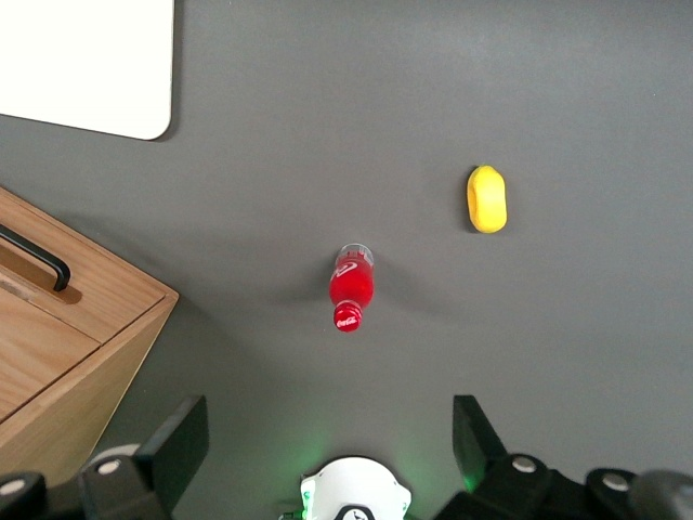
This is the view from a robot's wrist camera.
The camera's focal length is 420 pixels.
distance camera the spot at <164, 321>
roughly 61.1cm
distance camera the spot at <250, 391>
roughly 66.2cm
distance camera the spot at <66, 26>
roughly 50.4cm
distance camera the spot at <258, 298>
roughly 61.2cm
distance camera the spot at <386, 223>
roughly 57.0cm
distance camera the spot at <302, 16>
roughly 49.4cm
Guess how far the spot at <262, 477> is from the lens.
roughly 71.5cm
